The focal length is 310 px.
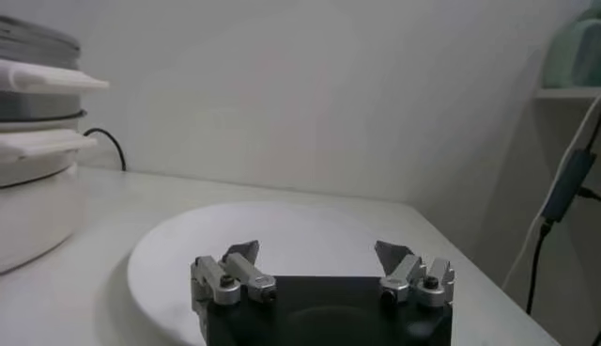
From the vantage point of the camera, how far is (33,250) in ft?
1.013

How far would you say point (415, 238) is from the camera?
51.5cm

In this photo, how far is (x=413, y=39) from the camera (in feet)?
1.985

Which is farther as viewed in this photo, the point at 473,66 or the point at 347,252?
the point at 473,66

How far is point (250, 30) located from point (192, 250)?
43.5cm

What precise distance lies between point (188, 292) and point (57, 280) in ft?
0.427

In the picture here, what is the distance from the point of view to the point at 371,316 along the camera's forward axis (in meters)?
0.133

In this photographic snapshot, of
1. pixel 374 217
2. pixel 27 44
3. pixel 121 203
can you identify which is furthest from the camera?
pixel 374 217

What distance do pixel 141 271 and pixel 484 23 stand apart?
712 mm

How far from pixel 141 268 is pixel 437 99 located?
1.985ft

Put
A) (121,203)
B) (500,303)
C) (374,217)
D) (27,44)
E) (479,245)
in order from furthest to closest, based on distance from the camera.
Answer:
(479,245), (374,217), (121,203), (500,303), (27,44)

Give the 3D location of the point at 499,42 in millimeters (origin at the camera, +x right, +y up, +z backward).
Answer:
(392, 264, -612)

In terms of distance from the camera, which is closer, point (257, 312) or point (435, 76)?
point (257, 312)

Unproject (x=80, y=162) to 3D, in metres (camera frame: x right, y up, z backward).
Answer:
(-0.475, 0.026, -0.648)

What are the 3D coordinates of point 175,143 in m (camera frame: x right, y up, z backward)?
(-0.270, 0.065, -0.643)

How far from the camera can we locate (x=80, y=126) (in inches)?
24.69

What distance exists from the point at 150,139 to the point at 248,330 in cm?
61.1

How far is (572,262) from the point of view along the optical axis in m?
0.732

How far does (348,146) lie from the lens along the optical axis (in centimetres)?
65.6

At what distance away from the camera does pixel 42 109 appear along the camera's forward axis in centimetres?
29.4

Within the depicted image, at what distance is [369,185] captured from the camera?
68.1cm

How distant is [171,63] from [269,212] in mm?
373

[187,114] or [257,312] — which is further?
[187,114]
